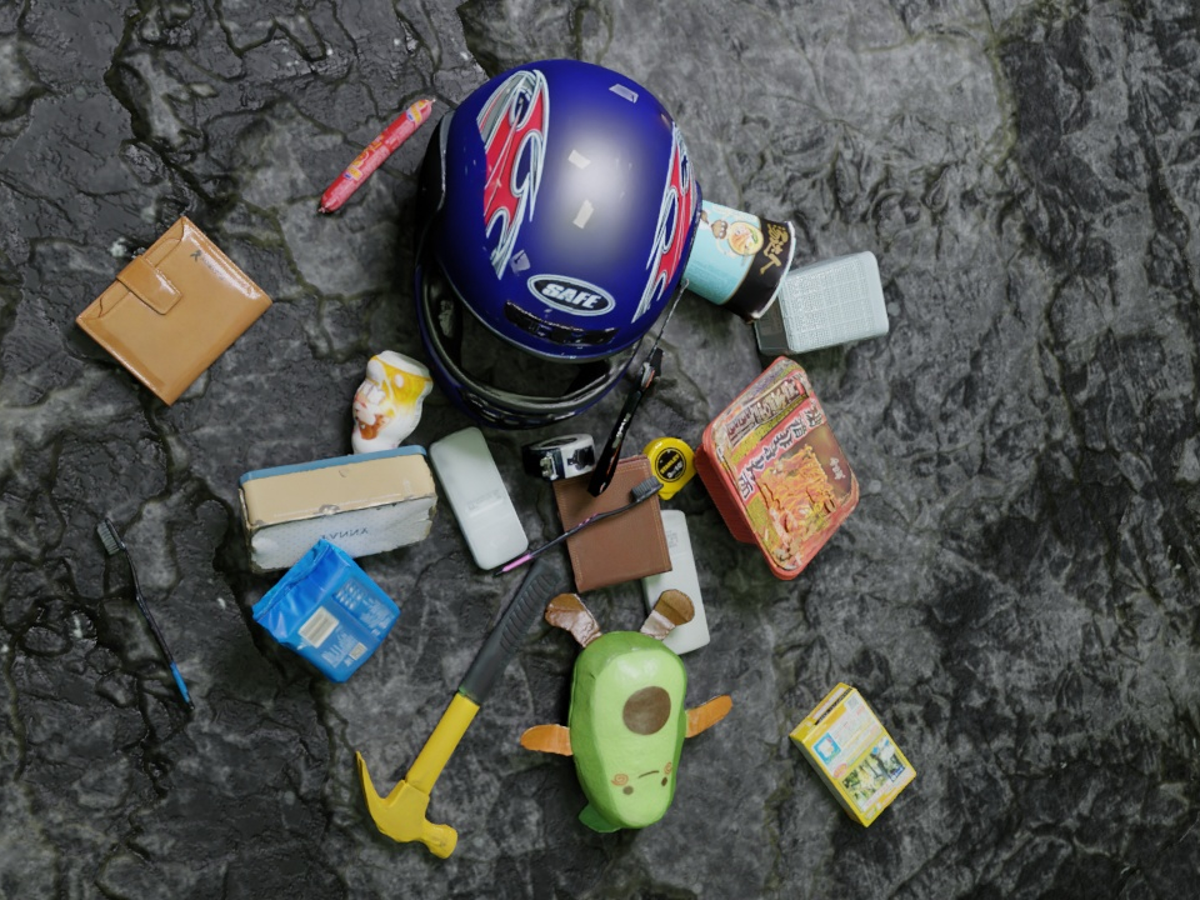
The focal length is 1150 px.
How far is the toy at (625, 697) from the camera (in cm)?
114.1
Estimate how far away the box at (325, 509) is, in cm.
102.2
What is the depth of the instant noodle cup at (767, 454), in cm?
117.4
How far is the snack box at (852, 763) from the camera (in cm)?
127.6
